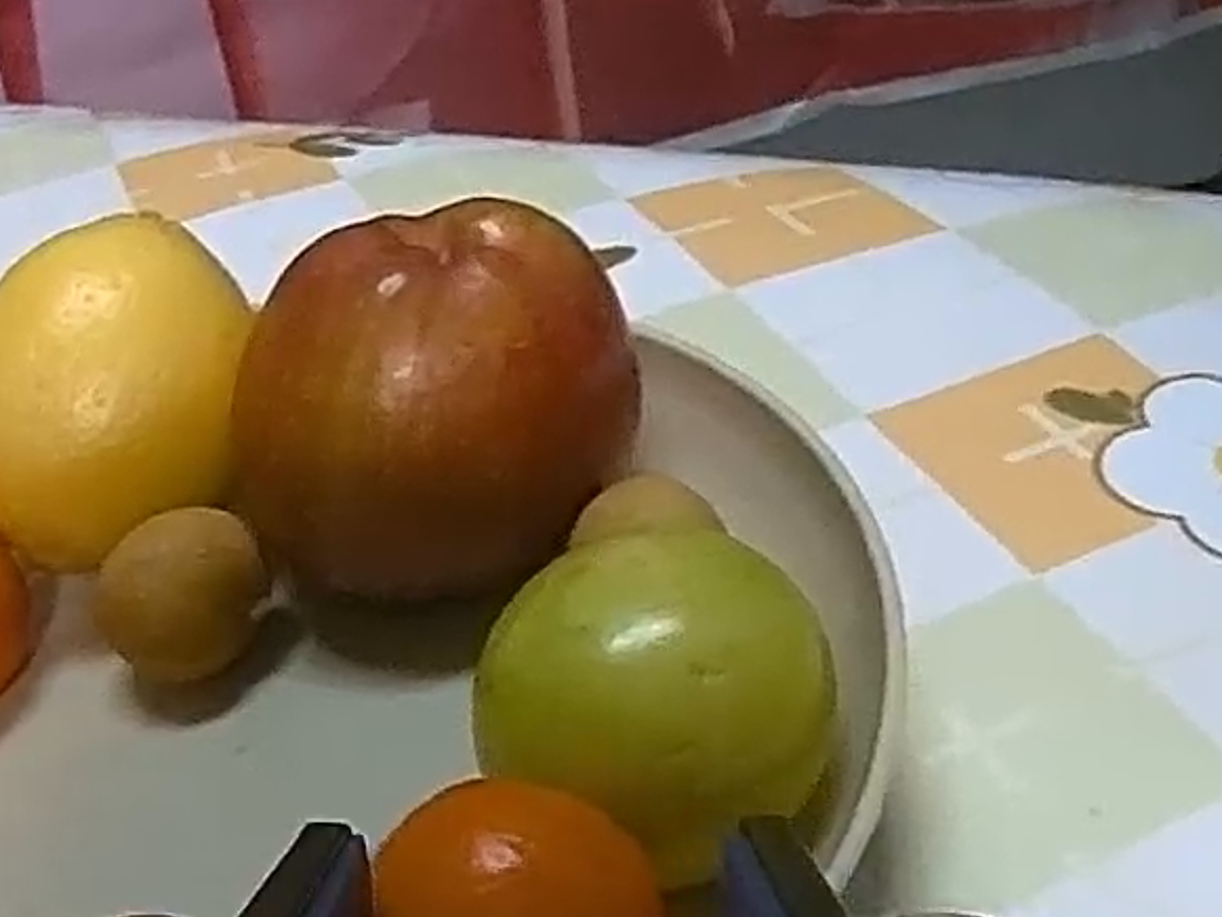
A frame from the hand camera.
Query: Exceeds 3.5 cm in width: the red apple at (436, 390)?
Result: Yes.
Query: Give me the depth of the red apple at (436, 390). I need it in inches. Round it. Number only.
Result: 9
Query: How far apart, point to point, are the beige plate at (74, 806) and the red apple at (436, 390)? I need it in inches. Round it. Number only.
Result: 3
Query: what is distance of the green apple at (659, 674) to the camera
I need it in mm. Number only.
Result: 190
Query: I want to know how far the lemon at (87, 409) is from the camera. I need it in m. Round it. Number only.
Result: 0.25
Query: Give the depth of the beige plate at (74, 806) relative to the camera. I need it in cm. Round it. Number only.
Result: 24
